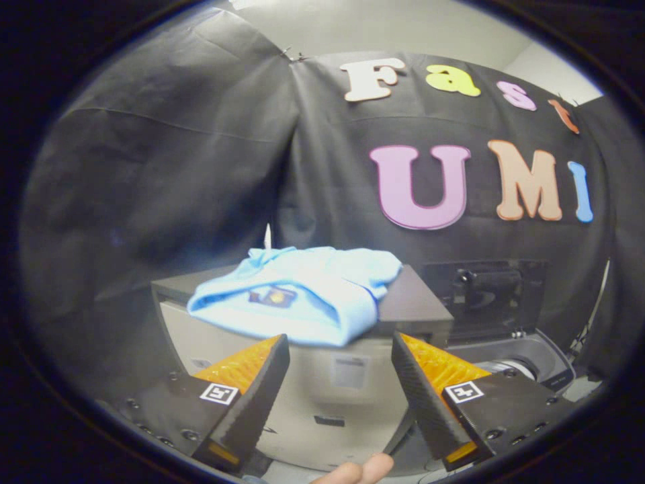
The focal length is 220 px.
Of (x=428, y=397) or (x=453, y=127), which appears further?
(x=453, y=127)

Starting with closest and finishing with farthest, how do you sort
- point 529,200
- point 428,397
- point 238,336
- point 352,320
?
1. point 428,397
2. point 352,320
3. point 238,336
4. point 529,200

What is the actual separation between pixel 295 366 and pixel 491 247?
2.172 feet

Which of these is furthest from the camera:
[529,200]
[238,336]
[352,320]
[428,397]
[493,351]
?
[529,200]

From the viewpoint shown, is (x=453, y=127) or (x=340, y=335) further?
(x=453, y=127)

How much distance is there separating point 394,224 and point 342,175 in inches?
9.56

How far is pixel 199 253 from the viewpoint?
46.3 centimetres

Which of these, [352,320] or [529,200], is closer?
[352,320]

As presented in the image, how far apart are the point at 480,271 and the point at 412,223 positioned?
28.4 cm

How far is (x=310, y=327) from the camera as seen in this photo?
6.38 inches

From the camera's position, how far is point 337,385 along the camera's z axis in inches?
6.78

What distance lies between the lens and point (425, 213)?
602mm

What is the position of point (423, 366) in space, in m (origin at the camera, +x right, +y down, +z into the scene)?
(0.051, 0.074, 0.088)

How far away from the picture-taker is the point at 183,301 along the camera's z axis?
227 millimetres

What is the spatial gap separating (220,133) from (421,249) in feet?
2.243

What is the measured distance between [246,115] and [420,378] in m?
0.715

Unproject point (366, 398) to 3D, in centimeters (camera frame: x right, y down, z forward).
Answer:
(3.9, 18.1, 16.4)

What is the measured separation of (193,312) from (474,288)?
1.659ft

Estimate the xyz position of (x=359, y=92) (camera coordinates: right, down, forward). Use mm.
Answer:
(113, -636, 622)

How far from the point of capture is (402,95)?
0.574 metres

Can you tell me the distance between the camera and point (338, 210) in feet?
2.256

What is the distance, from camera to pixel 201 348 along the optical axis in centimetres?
22.3

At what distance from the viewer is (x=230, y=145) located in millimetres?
487
